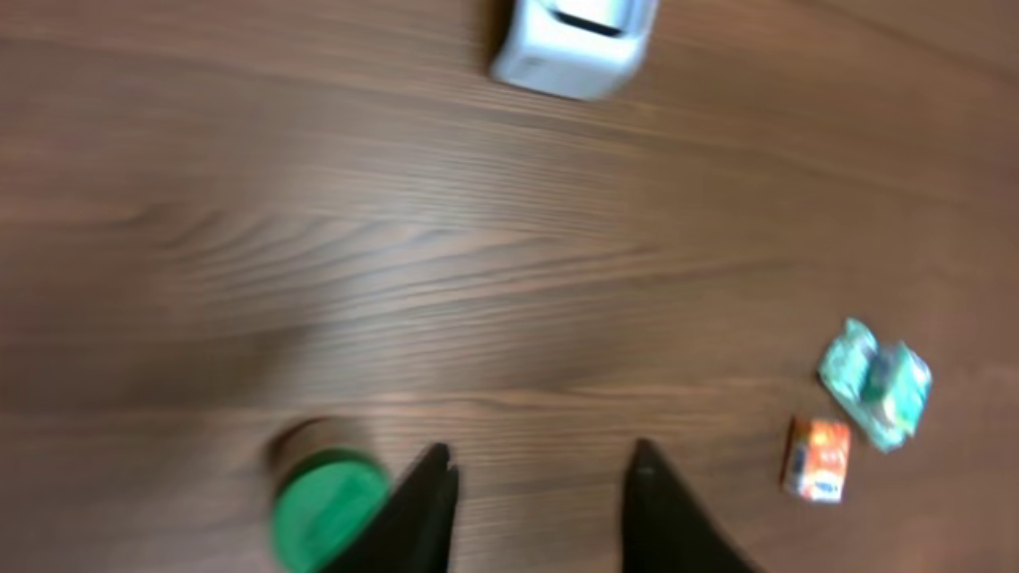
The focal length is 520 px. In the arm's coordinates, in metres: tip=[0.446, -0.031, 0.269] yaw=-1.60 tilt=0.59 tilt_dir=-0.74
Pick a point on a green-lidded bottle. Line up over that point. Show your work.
Green-lidded bottle: at (335, 483)
Spot straight below the gripper: (345, 327)
Error right in the image: about -0.014 m
Error up in the image: about -0.072 m
Image right, in the arm's axes = (cos(yaw), sin(yaw)) = (cos(-1.60), sin(-1.60)) = (-0.029, -1.000)
Image up, in the arm's axes = (-sin(yaw), cos(yaw)) = (1.000, -0.029)
Move = error right * image right + error up * image up = -0.014 * (-0.029, -1.000) + (-0.072) * (1.000, -0.029) = (-0.072, 0.016) m
Target = tip + move = (0.446, -0.031) + (-0.072, 0.016) = (0.374, -0.015) m
Length of the move = sqrt((-0.072)^2 + 0.016^2) = 0.074 m
Already lined up (within 0.02 m)? 0.074 >= 0.02, so no
